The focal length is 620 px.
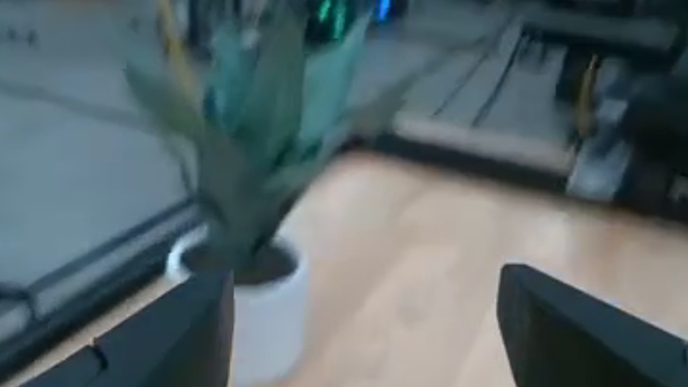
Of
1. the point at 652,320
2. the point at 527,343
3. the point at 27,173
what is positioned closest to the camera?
the point at 527,343

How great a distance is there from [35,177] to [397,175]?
214.7 centimetres

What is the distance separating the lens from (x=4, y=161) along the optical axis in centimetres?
255.9

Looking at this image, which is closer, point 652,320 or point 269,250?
point 269,250

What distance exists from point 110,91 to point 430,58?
1.992m

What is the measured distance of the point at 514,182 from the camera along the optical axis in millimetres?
756

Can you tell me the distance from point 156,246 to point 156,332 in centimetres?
47.8

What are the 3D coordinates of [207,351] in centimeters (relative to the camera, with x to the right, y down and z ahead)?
(-1.9, 2.2, 8.6)

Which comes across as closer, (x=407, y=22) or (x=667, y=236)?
(x=667, y=236)

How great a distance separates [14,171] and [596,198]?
2.402 meters

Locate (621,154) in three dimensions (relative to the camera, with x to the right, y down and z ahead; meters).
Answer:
(0.317, -0.045, 0.723)

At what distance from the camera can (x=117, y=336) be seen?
0.075m

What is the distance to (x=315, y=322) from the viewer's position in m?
0.479

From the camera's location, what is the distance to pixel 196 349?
8.1cm

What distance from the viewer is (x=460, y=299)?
52.7 centimetres

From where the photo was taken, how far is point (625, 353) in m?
0.073

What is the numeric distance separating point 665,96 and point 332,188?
1.217 ft

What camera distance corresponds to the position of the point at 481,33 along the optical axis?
445.3 cm

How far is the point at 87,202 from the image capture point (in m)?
2.310

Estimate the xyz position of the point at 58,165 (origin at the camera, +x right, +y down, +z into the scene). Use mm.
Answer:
(-1209, -118, 2564)

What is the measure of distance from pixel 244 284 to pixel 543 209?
0.418 meters

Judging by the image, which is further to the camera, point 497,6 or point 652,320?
point 497,6

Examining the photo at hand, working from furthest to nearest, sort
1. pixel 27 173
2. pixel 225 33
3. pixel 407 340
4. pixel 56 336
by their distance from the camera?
pixel 27 173
pixel 407 340
pixel 56 336
pixel 225 33
